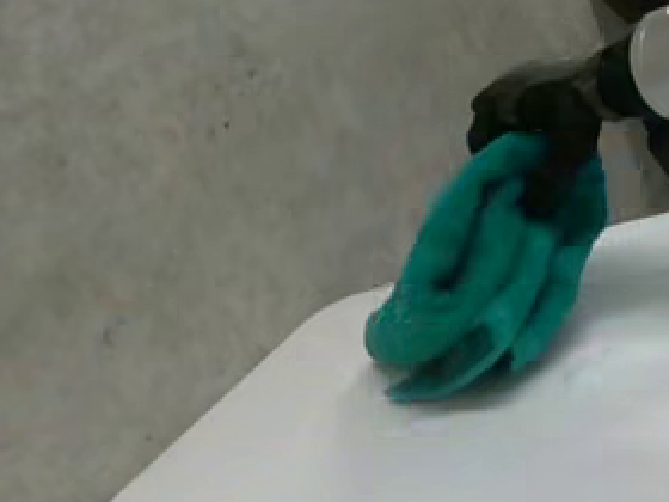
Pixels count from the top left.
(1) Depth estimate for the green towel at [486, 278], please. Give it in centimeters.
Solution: 57.3 cm
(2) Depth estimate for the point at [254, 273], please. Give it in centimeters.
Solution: 93.2 cm
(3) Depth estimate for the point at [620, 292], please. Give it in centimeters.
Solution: 63.7 cm
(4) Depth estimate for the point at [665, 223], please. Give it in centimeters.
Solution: 70.8 cm
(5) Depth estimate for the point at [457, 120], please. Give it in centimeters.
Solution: 125.0 cm
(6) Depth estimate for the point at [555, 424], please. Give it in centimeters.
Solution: 52.2 cm
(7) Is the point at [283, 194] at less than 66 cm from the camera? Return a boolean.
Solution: false
